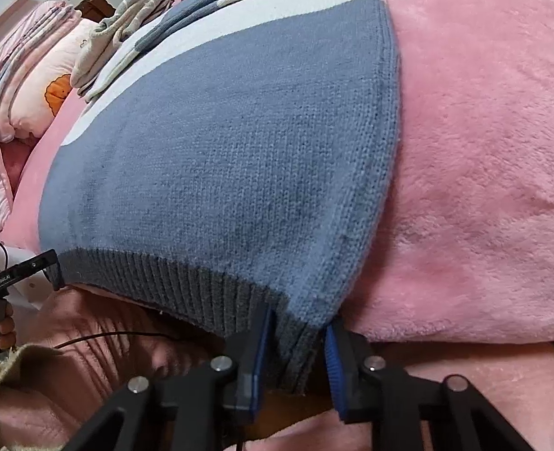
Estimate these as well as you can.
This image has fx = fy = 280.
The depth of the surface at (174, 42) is 23.0 centimeters.
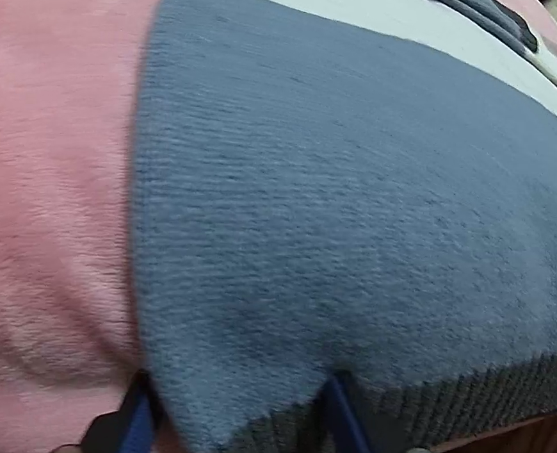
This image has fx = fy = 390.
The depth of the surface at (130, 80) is 11.5 centimeters.
